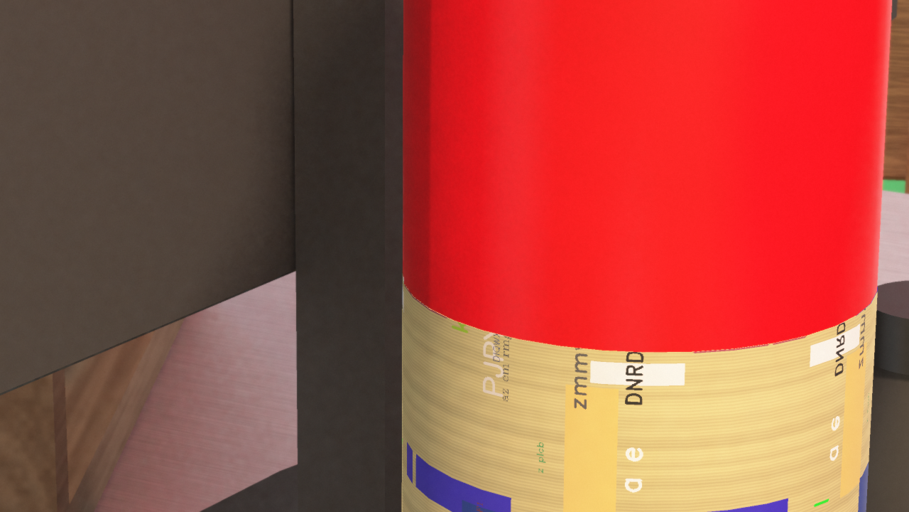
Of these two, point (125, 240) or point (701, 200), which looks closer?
point (701, 200)

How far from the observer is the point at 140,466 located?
2.902 ft

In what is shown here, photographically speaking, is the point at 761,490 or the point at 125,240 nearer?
the point at 761,490

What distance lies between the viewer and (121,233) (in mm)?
632

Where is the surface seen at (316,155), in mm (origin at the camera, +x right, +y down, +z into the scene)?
(-31, -23, 675)

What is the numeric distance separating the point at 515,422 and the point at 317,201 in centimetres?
16.7

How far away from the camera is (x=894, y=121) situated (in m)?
2.55

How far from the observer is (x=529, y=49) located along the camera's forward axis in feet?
1.65

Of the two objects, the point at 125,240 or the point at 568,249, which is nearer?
the point at 568,249

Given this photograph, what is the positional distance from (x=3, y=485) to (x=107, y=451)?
8.2 centimetres

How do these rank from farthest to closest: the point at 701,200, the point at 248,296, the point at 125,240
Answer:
the point at 248,296, the point at 125,240, the point at 701,200

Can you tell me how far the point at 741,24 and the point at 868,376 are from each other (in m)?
0.08

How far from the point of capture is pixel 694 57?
0.50 metres

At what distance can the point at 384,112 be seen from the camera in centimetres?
66.1

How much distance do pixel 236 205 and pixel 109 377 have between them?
256mm

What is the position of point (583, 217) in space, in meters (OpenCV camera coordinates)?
(0.022, -0.006, 0.506)

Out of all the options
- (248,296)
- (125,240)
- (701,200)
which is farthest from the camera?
(248,296)

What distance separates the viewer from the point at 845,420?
535 millimetres

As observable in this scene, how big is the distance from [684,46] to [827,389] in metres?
0.07

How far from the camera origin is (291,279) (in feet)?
3.48

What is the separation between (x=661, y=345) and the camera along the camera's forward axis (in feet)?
1.68

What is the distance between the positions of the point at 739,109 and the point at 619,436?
0.201 feet

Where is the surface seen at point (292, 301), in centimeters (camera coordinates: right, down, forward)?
(-5.6, 1.6, 103.5)
